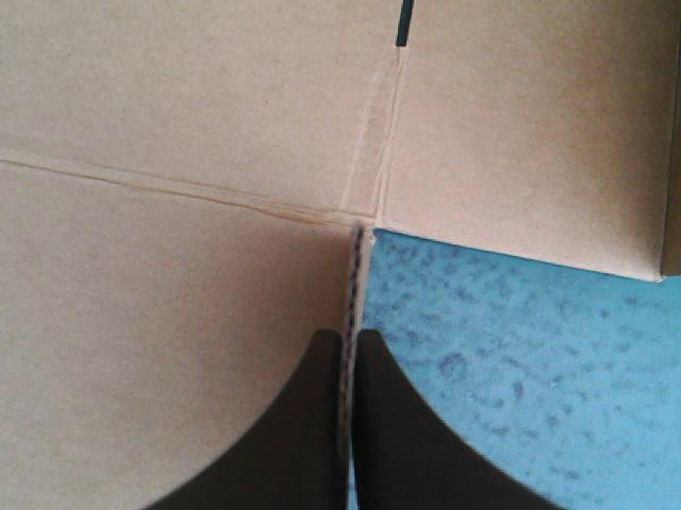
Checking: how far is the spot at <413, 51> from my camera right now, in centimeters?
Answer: 18 cm
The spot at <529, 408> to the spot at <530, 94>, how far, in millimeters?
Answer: 109 mm
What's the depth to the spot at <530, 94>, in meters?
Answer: 0.18 m
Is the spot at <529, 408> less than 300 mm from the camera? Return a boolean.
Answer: true
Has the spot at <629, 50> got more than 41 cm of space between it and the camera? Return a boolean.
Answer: false
